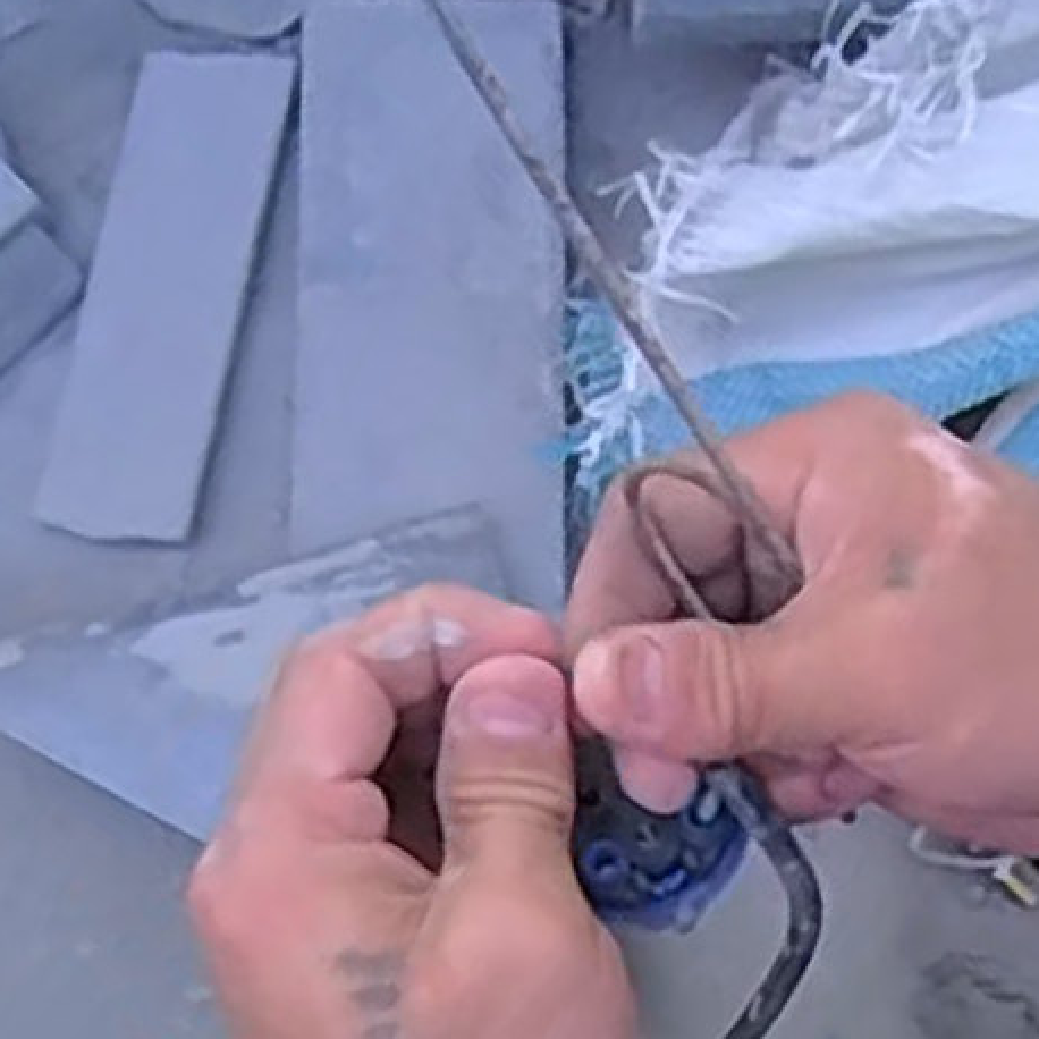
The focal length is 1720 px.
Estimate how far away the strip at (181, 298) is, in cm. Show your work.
Opposite edges: (228, 52), (109, 542)
Physical span: about 17.9 cm
Apparent span = sqrt((228 - 109)^2 + (542 - 52)^2) = 504 px
Depth = focal length * physical span / apparent span = 1720 * 17.9 / 504 = 61.1 cm
